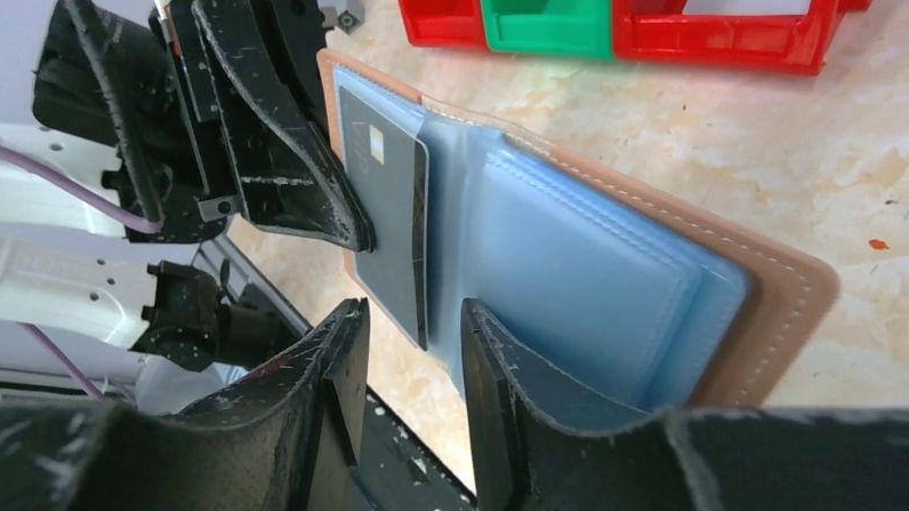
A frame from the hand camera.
1. In a top-bottom mirrored copy of this photo, which side shows the card holder seen at [668, 305], left or right?
right
2. Seen through the front of a slide of this image, which side holds the card holder seen at [668, 305], left or right?
right
